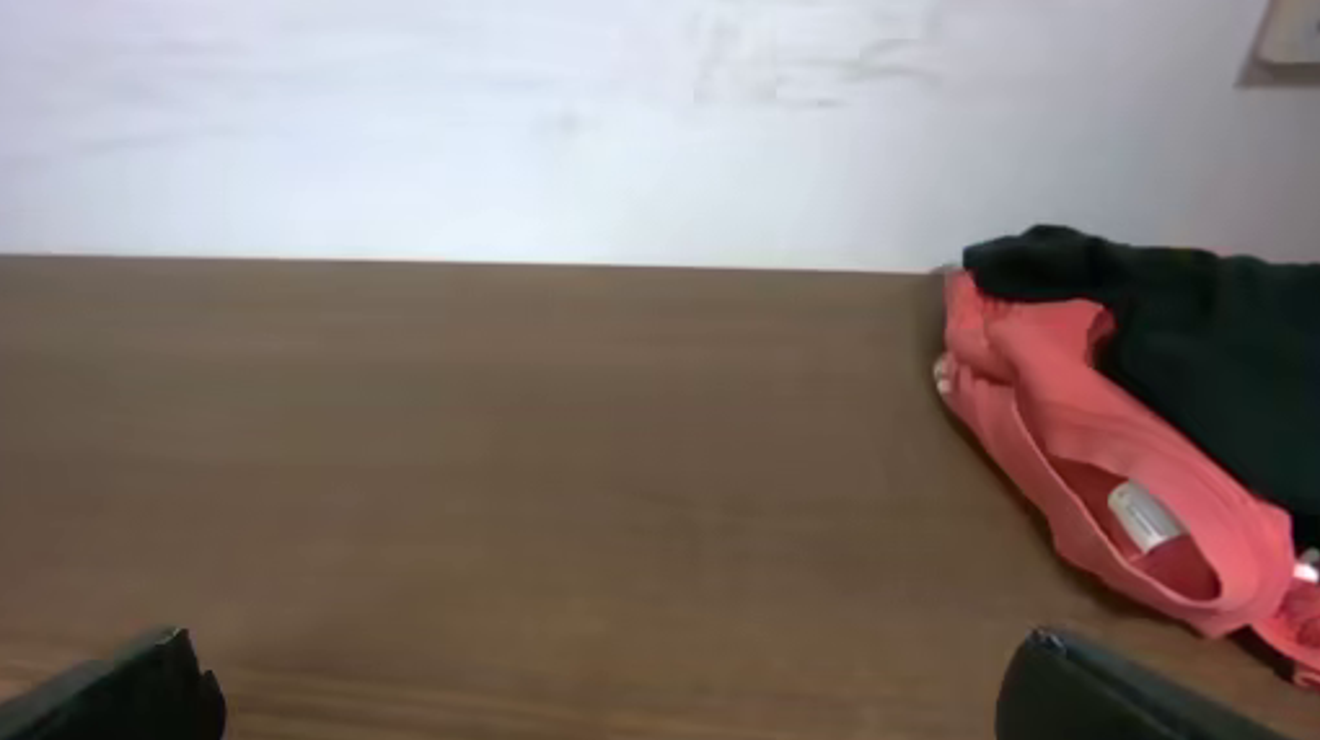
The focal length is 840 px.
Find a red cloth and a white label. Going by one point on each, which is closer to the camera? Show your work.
Red cloth: at (1072, 438), depth ≈ 36.8 cm
White label: at (1147, 523), depth ≈ 32.2 cm
Comparison: 32.2 < 36.8
Closer to the camera: white label
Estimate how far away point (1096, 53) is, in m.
0.510
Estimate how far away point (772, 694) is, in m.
0.302
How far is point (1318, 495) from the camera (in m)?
0.305
